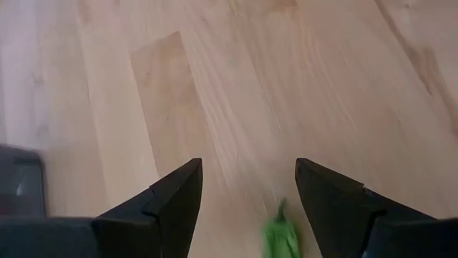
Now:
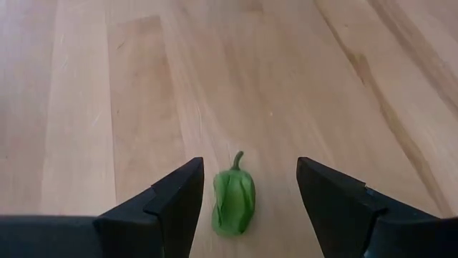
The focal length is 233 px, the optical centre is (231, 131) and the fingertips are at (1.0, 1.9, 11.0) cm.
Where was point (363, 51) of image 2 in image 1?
[431, 44]
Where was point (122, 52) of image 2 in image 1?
[149, 83]
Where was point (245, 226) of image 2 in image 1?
out of view
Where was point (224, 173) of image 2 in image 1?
[271, 231]
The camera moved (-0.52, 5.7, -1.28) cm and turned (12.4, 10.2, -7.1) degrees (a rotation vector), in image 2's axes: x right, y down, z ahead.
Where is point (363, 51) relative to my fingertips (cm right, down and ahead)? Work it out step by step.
Match in image 1: (431, 44)
Lens distortion: small
Corrected for the turn = (431, 44) rotated by (-12.4, -10.2, 7.1) degrees = (366, 123)
Shift in y = 123 − 51 = 72 px
Pixels from centre = 123 − 131 = -8 px
Depth = (focal length × move down − pixels from centre × move ahead) / shift = (233 × 5.7 − (-8) × (-1.28)) / 72 = (1328.1 − 10.24) / 72 = 1317.86 / 72 = 18.3 cm
Right of the camera ≈ 10.6 cm
Down from the camera ≈ -6.4 cm
Offset = (right, down, depth) − fingertips = (10.6, -6.4, 18.3) − (1.0, 1.9, 11.0) = (9.6, -8.3, 7.3) cm
Between the fingers? no
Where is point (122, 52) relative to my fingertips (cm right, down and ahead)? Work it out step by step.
Match in image 1: (149, 83)
Lens distortion: small
Corrected for the turn = (149, 83) rotated by (-12.4, -10.2, 7.1) degrees = (106, 119)
Shift in y = 119 − 52 = 67 px
Pixels from centre = 119 − 131 = -12 px
Depth = (focal length × move down − pixels from centre × move ahead) / shift = (233 × 5.7 − (-12) × (-1.28)) / 67 = (1328.1 − 15.36) / 67 = 1312.74 / 67 = 19.6 cm
Right of the camera = (x − centre x) × depth / focal length = (122 − 231) × 19.6 / 233 = -9.2 cm
Down from the camera = (y − centre y) × depth / focal length = (52 − 131) × 19.6 / 233 = -6.6 cm
Offset = (right, down, depth) − fingertips = (-9.2, -6.6, 19.6) − (1.0, 1.9, 11.0) = (-10.2, -8.5, 8.6) cm
Between the fingers? no
